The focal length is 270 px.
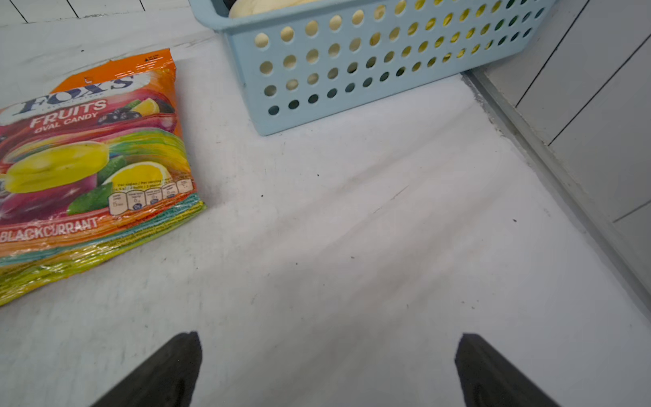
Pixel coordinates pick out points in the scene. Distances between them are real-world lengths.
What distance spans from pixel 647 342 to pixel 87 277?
0.977 feet

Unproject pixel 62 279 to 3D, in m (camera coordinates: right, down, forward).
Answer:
(-0.145, 0.039, 0.151)

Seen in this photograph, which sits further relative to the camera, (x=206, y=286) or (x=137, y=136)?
(x=137, y=136)

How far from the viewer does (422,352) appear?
13.4cm

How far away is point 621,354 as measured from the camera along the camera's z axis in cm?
13.5

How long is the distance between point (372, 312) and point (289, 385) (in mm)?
51

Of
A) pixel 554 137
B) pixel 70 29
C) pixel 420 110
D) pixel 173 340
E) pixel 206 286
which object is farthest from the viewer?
pixel 70 29

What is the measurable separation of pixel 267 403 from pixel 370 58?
201mm

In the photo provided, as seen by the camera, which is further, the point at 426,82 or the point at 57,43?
the point at 57,43

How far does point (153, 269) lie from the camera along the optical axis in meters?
0.153

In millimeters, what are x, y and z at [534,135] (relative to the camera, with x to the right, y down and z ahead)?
(213, -64, 270)

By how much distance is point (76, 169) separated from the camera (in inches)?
6.08

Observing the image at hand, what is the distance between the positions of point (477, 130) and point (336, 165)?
11.7 centimetres

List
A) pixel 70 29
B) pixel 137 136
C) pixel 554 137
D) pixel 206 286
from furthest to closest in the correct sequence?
1. pixel 70 29
2. pixel 554 137
3. pixel 137 136
4. pixel 206 286

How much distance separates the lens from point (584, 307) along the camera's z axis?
0.147 meters

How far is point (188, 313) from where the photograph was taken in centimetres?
14.2

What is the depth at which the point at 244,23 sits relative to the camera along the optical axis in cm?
13.5

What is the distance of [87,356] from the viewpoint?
13.2cm

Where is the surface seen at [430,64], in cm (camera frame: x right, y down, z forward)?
(8.8, -11.0, 22.2)

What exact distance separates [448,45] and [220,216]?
21.1 cm

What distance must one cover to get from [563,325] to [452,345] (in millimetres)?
63

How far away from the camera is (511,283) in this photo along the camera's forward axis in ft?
0.500
